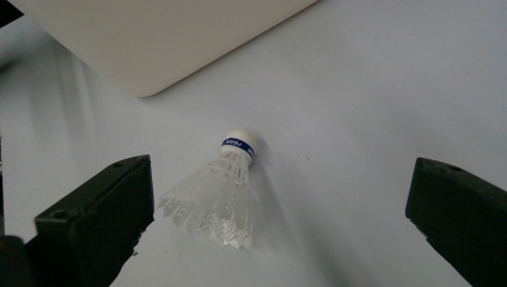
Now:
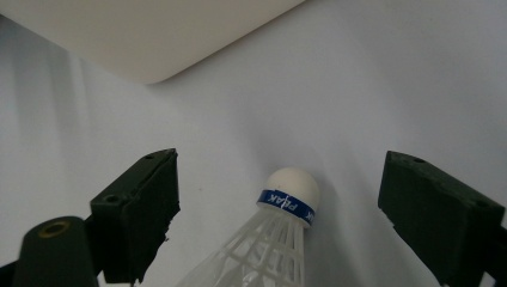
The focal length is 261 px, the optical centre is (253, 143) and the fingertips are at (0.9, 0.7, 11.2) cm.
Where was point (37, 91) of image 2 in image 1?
[50, 109]
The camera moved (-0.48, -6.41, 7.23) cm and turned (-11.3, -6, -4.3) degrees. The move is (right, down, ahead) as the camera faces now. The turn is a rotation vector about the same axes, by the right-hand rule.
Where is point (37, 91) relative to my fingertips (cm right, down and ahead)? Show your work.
In image 1: (50, 109)
Lens distortion: small
Corrected for the turn = (50, 109) rotated by (11.3, 6, 4.3) degrees = (87, 45)
Disparity in x = 87 - 37 = 50 px
Pixels from centre = 87 - 253 = -166 px
Depth = (focal length * move right - pixels from centre * move ahead) / disparity = (261 * (-0.48) - (-166) * 7.23) / 50 = (-125.28 - (-1200.18)) / 50 = 1074.9 / 50 = 21.5 cm
Right of the camera = (x - centre x) * depth / focal length = (37 - 253) * 21.5 / 261 = -17.8 cm
Down from the camera = (y - centre y) * depth / focal length = (91 - 143) * 21.5 / 261 = -4.3 cm
Offset = (right, down, depth) - fingertips = (-17.8, -4.3, 21.5) - (0.9, 0.7, 11.2) = (-18.7, -5.0, 10.3) cm
Between the fingers? no
